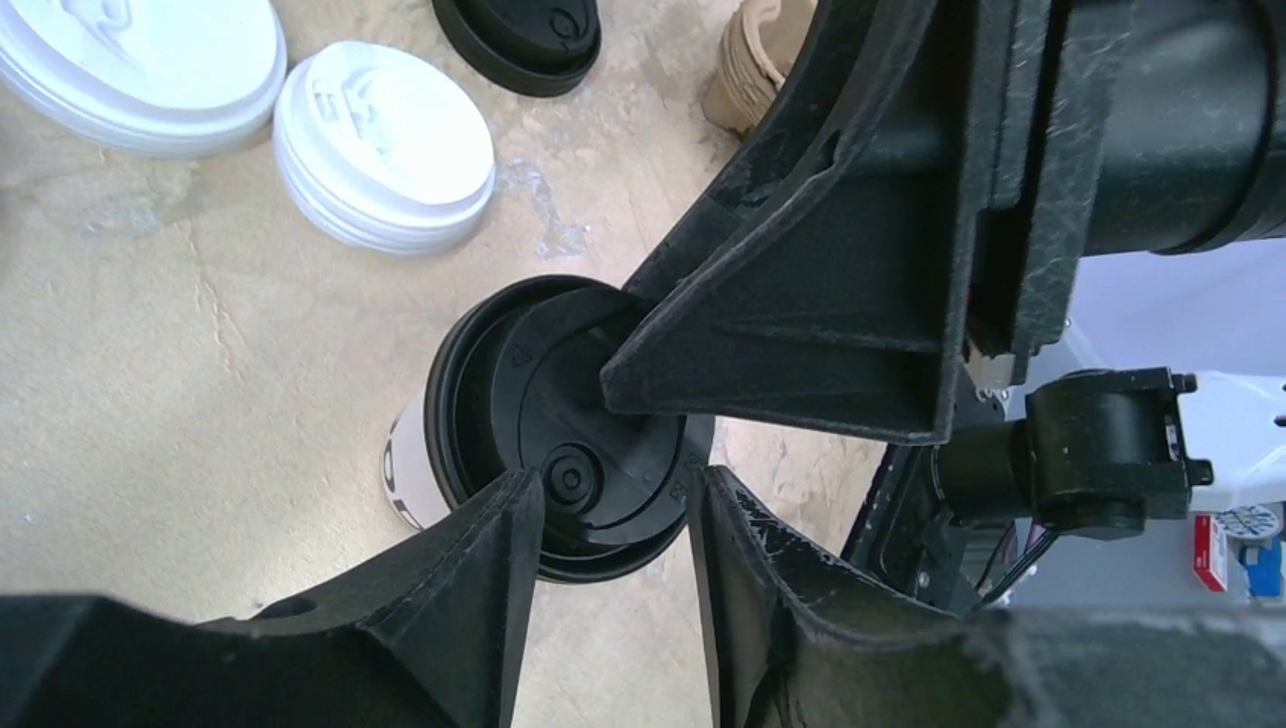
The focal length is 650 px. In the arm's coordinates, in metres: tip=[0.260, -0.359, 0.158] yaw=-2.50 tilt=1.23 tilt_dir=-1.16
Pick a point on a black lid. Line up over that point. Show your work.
Black lid: pixel (516, 413)
Where the gripper would land: (571, 493)
Error right in the image: about -0.018 m
Error up in the image: about 0.018 m
Image right, in the arm's axes = (cos(yaw), sin(yaw)) = (cos(-2.50), sin(-2.50)) = (-0.801, -0.598)
Image up, in the arm's axes = (-sin(yaw), cos(yaw)) = (0.598, -0.801)
Move = error right * image right + error up * image up = -0.018 * (-0.801, -0.598) + 0.018 * (0.598, -0.801) = (0.025, -0.004) m
New position = tip + move = (0.260, -0.359) + (0.025, -0.004) = (0.285, -0.363) m
Length of the move = sqrt(0.025^2 + (-0.004)^2) = 0.025 m
Lined up already (within 0.02 m)? 0.025 >= 0.02, so no
